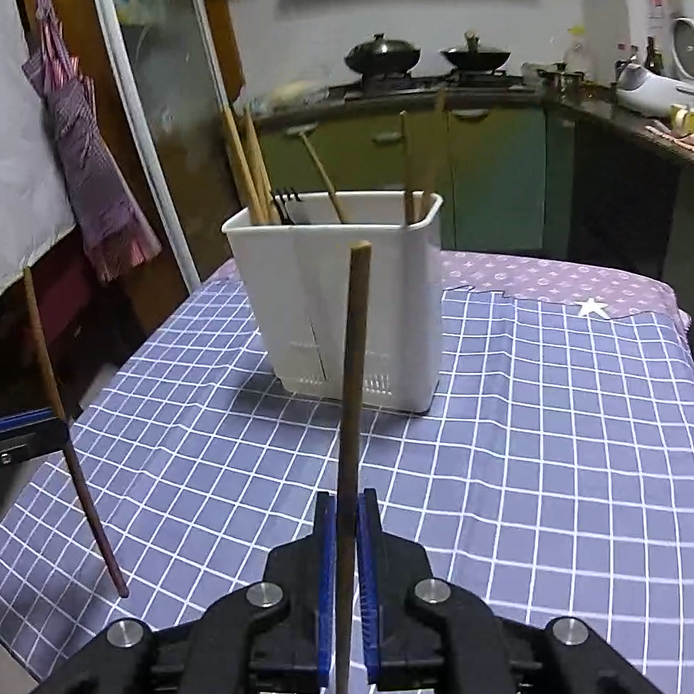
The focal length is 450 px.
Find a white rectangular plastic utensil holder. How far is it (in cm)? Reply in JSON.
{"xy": [296, 270], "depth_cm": 28.5}
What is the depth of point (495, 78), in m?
1.40
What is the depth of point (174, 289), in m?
1.41
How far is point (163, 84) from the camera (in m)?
1.10
